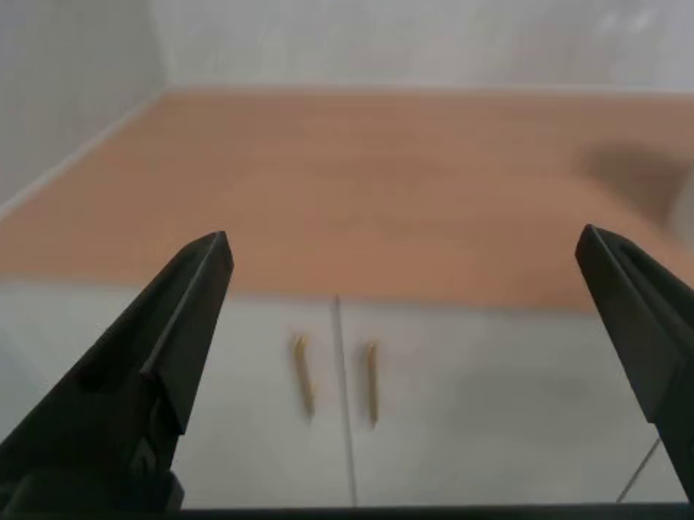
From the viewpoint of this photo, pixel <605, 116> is 78.2 cm away.
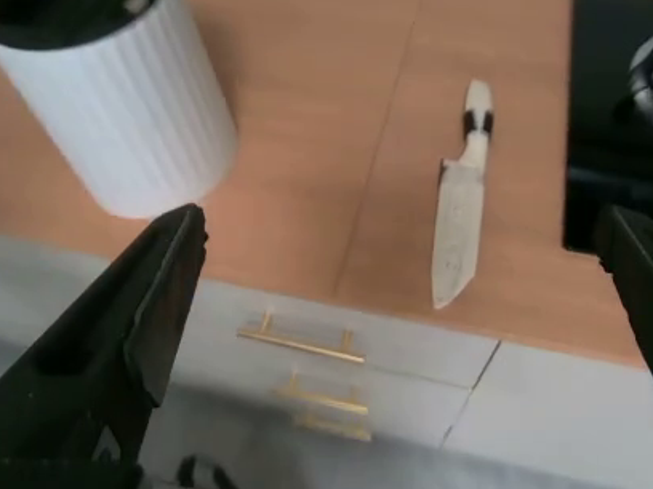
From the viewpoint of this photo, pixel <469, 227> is 47.2 cm away.
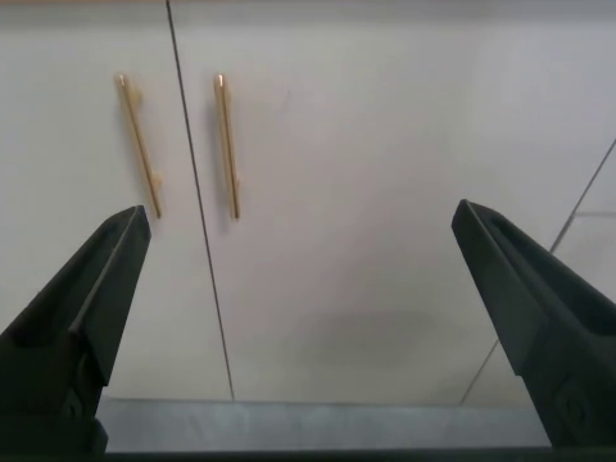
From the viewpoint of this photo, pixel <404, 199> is 44.8 cm away.
